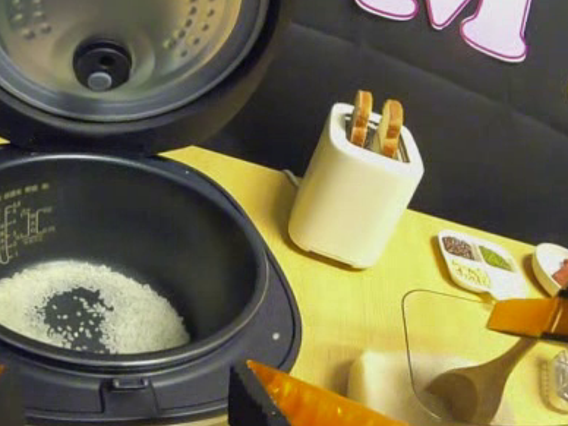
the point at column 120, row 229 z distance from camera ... 369mm
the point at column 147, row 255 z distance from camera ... 375mm
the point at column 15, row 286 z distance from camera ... 319mm
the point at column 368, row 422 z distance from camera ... 113mm
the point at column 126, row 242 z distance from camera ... 374mm
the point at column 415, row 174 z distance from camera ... 543mm
